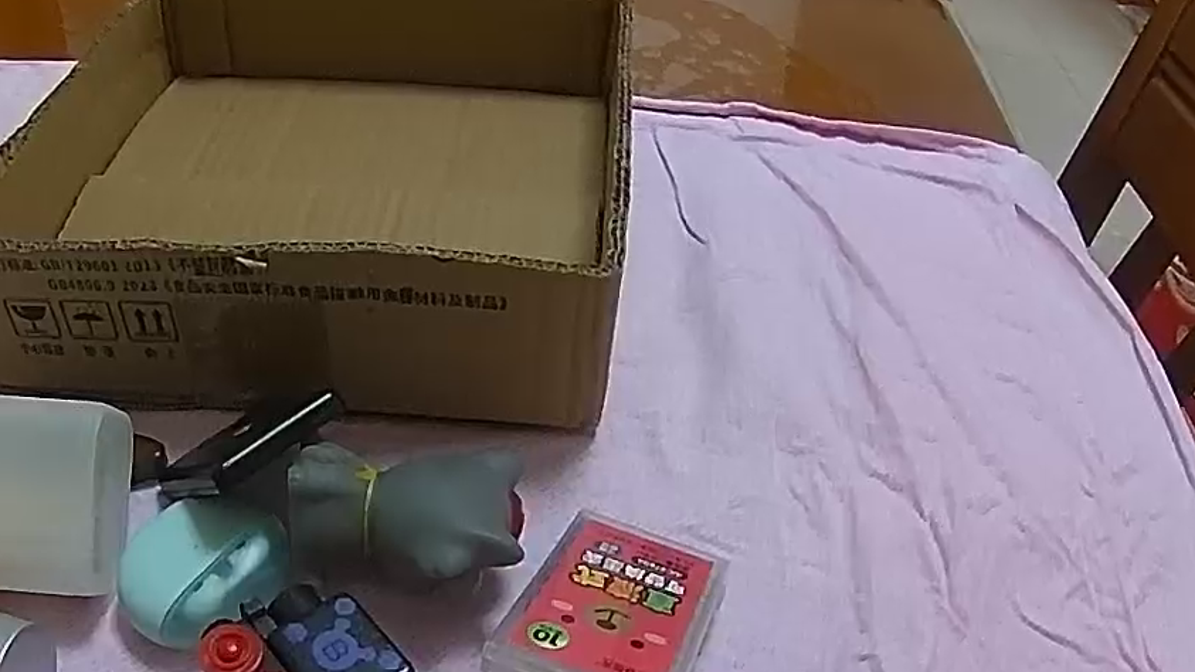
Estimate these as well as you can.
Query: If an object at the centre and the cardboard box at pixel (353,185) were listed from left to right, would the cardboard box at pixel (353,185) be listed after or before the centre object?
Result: before
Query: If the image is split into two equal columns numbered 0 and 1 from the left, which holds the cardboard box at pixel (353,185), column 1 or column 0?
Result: column 0
